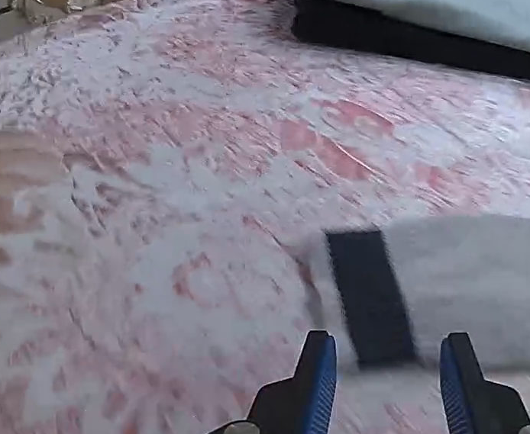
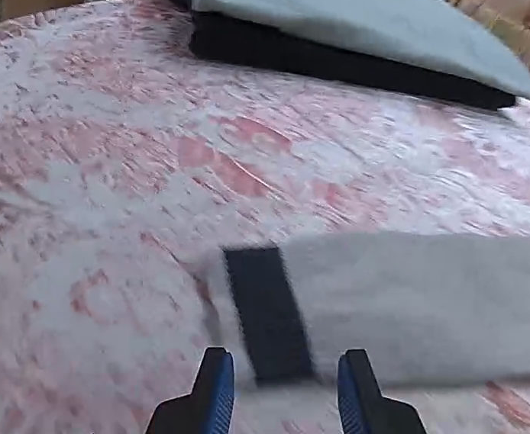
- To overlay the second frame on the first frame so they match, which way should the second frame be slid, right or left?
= right
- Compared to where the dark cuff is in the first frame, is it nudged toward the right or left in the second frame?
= left
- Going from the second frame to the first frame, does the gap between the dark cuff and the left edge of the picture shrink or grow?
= grow
